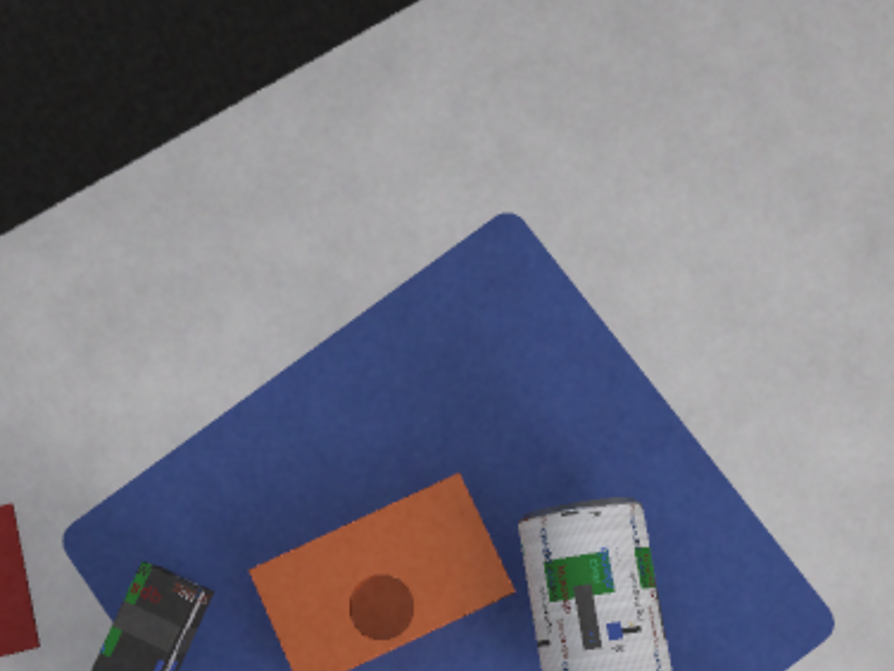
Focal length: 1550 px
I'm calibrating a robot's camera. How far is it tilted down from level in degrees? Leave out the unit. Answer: 78
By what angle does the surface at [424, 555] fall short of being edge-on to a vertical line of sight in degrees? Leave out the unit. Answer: 90
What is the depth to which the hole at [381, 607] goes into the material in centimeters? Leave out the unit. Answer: 2.2
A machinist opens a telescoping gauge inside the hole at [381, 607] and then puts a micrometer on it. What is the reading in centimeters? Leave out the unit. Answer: 3.9
